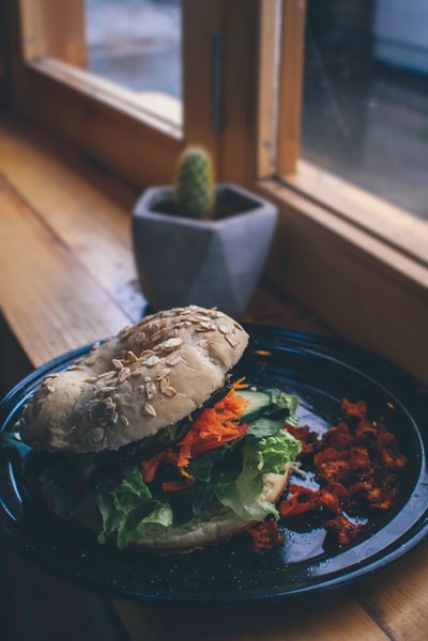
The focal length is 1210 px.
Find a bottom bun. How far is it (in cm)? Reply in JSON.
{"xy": [212, 524], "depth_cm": 53.8}
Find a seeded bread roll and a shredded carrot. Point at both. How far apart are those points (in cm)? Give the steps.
Seeded bread roll: pixel (134, 382), depth ≈ 53.9 cm
Shredded carrot: pixel (203, 435), depth ≈ 54.3 cm
Difference across the image ≈ 3.9 cm
Depth difference = 54.3 - 53.9 = 0.4 cm
Distance = sqrt(difference across the image^2 + depth difference^2) = sqrt(3.9^2 + 0.4^2) = 3.9 cm
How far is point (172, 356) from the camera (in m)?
0.55
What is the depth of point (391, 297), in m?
0.69
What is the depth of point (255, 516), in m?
0.53
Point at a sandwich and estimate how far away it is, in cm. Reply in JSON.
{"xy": [161, 436], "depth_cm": 54.0}
